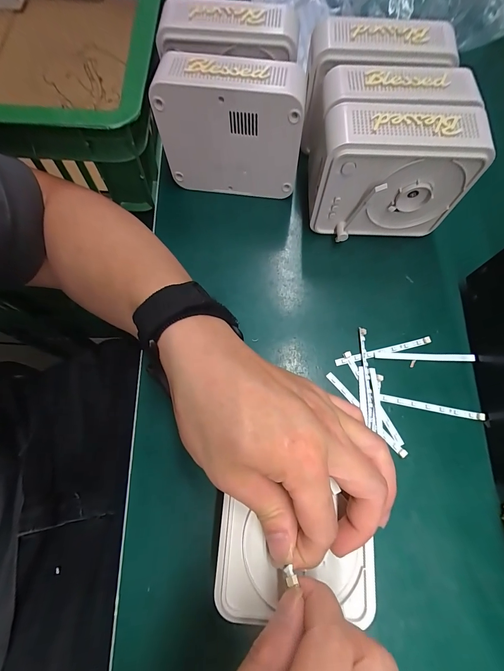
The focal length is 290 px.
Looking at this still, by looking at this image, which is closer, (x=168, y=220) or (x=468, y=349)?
(x=468, y=349)

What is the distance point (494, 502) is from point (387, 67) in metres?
0.350

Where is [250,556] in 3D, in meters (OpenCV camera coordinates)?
(-0.001, 0.138, 0.174)

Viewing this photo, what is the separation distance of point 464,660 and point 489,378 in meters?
0.204

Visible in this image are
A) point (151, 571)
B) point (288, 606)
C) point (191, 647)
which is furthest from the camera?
point (151, 571)

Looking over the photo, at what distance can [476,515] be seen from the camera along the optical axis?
0.209 metres

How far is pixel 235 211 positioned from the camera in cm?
34.0

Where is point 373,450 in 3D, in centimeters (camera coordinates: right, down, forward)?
(7.2, 6.9, 16.7)

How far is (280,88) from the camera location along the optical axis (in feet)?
0.773

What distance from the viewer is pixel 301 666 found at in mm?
107

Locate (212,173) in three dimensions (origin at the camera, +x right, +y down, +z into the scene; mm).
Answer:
(-39, -160, 303)

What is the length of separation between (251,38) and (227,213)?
0.462 feet

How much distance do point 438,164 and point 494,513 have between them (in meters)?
0.269

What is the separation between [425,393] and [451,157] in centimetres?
18.3

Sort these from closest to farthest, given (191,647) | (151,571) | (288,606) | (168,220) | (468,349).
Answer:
(288,606) < (191,647) < (151,571) < (468,349) < (168,220)

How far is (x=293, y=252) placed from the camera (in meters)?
0.299

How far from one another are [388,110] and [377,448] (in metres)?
0.239

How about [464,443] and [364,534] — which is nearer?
[364,534]

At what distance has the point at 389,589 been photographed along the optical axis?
0.198m

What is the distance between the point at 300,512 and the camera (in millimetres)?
142

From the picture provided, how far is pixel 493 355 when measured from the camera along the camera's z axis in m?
0.252

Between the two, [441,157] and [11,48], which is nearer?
[441,157]

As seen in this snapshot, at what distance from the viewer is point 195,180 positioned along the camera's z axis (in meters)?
0.315
